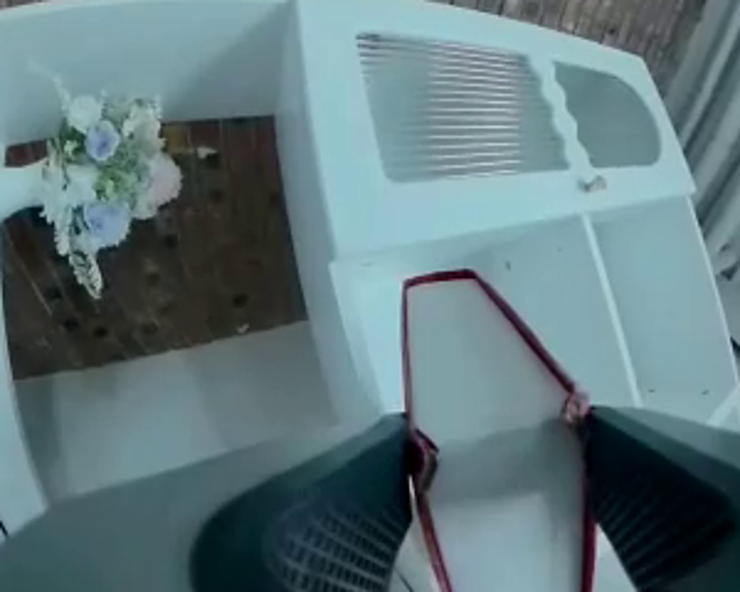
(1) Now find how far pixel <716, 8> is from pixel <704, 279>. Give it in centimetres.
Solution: Roughly 103.6 centimetres.
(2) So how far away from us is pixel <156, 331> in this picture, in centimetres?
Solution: Close to 96.4 centimetres.
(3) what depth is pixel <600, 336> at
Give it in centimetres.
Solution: That's 43.0 centimetres.
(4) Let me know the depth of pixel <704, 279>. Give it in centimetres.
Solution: Close to 49.9 centimetres.
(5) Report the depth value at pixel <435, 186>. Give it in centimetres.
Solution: It's roughly 34.0 centimetres from the lens.
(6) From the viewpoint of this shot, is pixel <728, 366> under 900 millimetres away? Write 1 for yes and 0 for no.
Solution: 1
